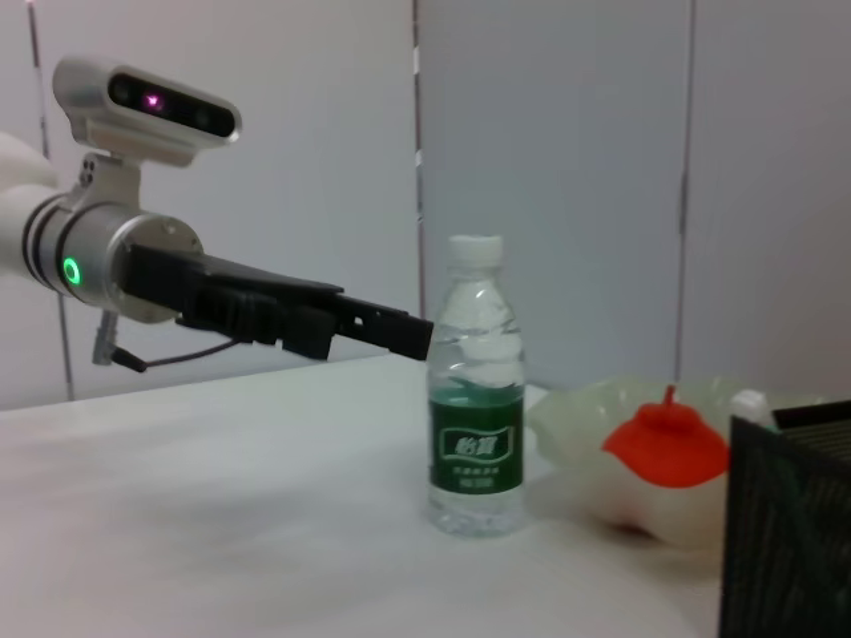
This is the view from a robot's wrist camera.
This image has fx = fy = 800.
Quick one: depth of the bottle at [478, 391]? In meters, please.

0.467 m.

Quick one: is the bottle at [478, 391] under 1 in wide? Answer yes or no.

no

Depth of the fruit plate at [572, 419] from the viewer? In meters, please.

The depth is 0.576 m.

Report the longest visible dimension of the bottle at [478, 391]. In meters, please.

Roughly 0.178 m at its longest.

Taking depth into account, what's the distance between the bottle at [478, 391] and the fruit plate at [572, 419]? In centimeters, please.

The distance is about 13.5 cm.

